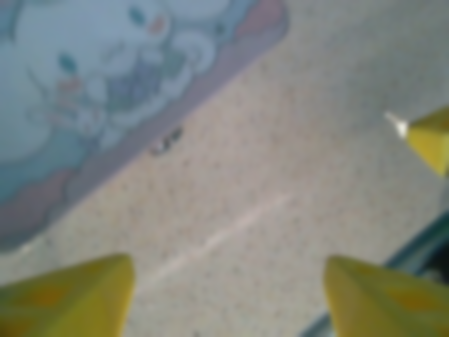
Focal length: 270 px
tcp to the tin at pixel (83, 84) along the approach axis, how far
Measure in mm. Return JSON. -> {"answer_mm": 45}
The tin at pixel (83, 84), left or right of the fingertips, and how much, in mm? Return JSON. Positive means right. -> {"right_mm": -59}
